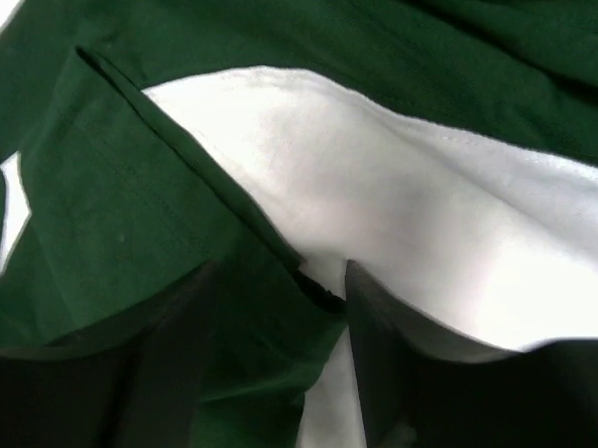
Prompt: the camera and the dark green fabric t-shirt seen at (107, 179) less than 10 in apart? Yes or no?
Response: yes

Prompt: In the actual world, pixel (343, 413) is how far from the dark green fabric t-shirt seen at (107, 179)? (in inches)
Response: around 5.7 in

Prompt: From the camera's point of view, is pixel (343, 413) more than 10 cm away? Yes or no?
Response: yes

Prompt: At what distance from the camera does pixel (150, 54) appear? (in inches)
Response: around 6.2 in

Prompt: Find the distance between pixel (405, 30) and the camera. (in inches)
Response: around 4.7 in

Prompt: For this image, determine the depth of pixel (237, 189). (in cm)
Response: around 15.6 cm

